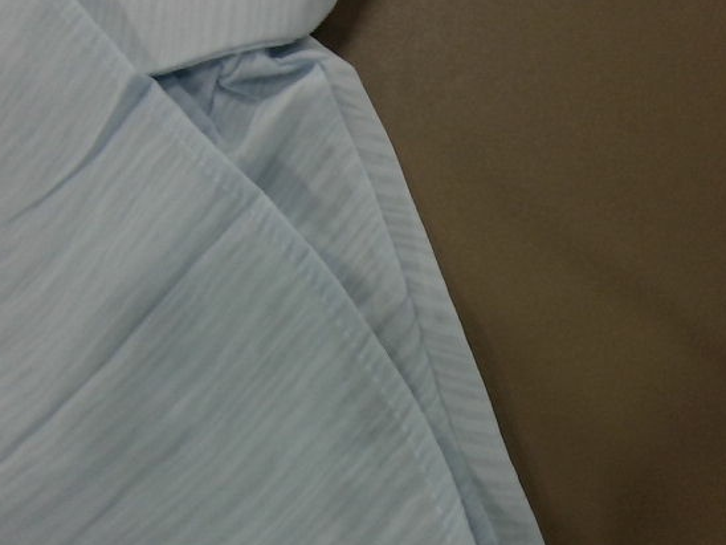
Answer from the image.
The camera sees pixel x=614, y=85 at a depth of 165 mm.
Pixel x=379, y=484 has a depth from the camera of 163 mm.
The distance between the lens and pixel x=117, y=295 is 189 mm.
